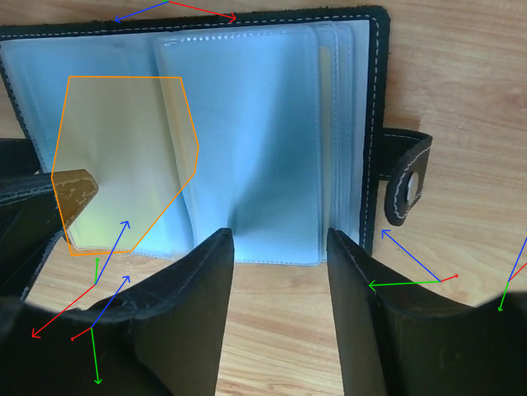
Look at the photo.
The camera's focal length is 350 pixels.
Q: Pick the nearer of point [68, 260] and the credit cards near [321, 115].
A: The credit cards near [321, 115]
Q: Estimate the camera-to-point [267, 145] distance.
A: Roughly 135 mm
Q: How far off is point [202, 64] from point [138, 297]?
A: Roughly 85 mm
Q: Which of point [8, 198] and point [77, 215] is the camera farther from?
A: Point [77, 215]
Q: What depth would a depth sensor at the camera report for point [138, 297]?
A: Roughly 80 mm
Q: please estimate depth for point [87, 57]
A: Roughly 137 mm
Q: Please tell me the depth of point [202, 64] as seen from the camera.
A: Roughly 127 mm
